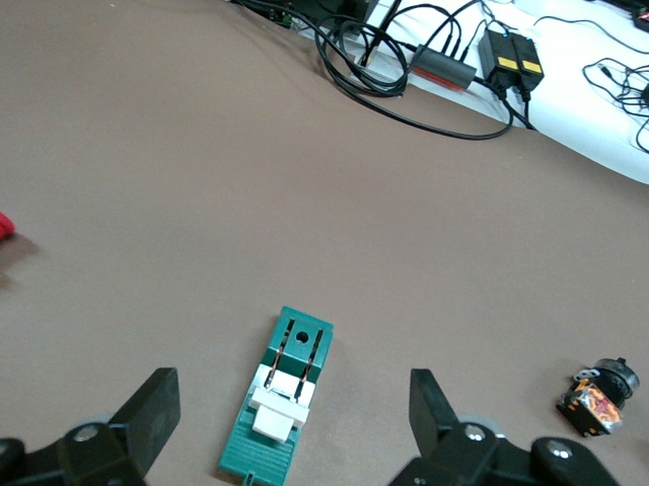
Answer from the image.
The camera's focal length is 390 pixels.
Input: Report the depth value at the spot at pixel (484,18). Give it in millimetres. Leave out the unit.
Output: 743
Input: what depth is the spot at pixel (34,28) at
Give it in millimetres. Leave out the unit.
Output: 444
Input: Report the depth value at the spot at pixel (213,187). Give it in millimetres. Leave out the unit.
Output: 385
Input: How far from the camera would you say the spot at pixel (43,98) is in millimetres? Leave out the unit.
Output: 394
